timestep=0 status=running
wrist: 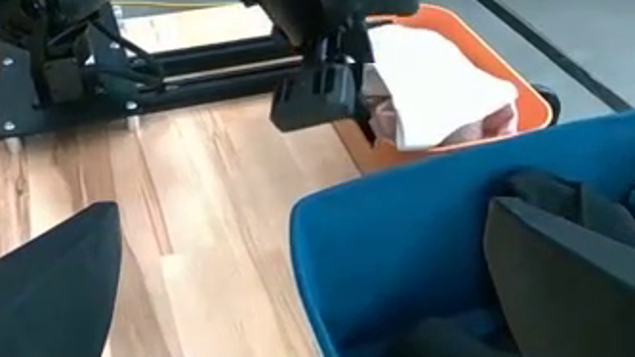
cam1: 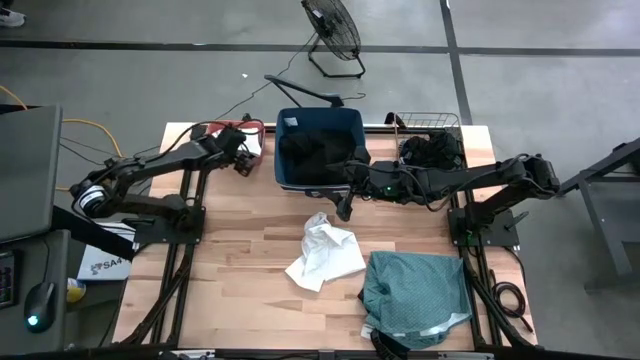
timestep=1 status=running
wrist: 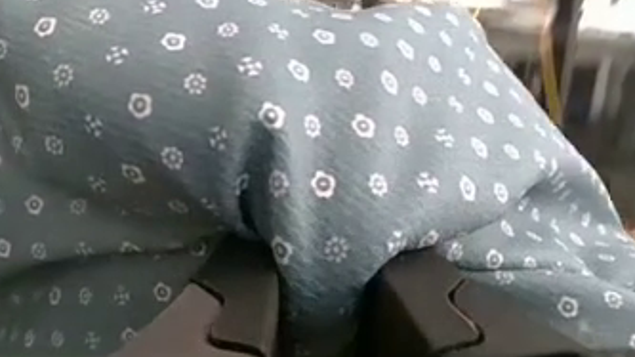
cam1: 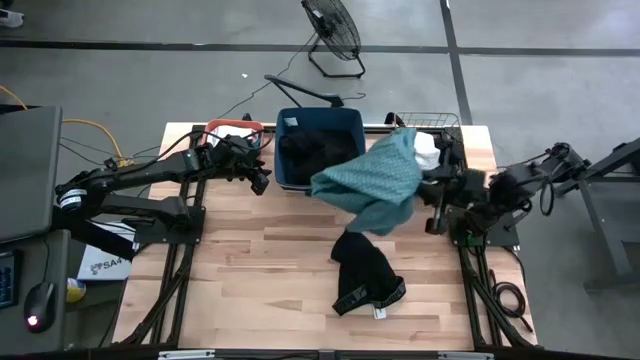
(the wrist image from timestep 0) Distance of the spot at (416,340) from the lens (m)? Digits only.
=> 0.350
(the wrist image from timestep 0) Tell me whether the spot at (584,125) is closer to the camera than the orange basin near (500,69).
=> yes
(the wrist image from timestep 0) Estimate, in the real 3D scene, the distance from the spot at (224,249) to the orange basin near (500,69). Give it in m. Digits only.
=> 0.280
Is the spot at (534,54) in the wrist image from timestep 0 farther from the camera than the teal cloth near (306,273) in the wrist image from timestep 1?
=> yes
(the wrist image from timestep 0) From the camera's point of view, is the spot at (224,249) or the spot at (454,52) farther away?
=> spot at (454,52)
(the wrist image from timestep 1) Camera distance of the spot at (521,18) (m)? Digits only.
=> 3.773
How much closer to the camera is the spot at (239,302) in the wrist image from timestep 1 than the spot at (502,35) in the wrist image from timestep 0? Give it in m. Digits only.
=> 2.485
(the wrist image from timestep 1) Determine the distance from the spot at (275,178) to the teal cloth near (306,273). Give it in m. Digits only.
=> 0.013
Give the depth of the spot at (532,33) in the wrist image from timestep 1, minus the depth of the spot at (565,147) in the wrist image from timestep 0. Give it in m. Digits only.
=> 3.425
